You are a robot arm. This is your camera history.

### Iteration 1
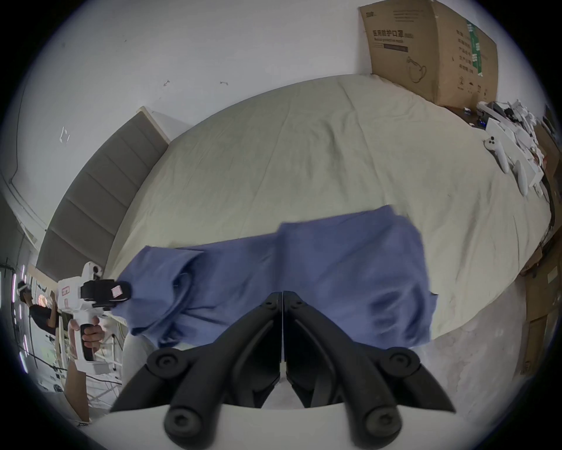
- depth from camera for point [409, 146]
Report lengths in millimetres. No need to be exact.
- I'd estimate 260 mm.
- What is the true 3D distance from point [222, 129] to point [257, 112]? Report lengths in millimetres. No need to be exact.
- I get 162 mm.
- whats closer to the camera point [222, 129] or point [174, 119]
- I'd say point [222, 129].
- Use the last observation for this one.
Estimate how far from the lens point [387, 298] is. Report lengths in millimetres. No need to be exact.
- I'd estimate 150 mm.

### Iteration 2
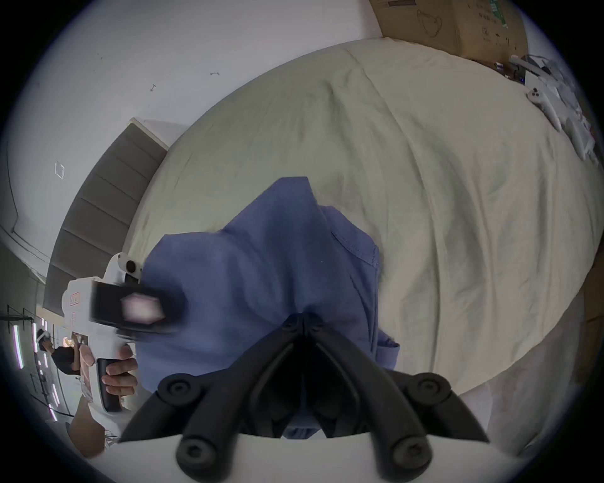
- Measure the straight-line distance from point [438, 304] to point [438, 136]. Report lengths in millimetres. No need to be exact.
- About 165 mm, straight-line.
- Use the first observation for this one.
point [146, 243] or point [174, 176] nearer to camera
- Looks like point [146, 243].
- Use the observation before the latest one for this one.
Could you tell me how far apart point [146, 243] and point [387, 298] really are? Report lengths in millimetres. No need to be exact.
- That's roughly 553 mm.
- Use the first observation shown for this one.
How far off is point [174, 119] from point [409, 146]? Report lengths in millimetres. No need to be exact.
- About 1321 mm apart.
